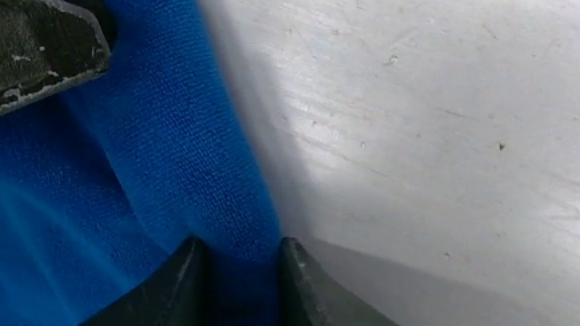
How far back from the lens is the blue cloth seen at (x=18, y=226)?
about 17.5 cm
Which way, and how far, should the hand shift sideways to be centered on the blue cloth?
left by 7.5 cm
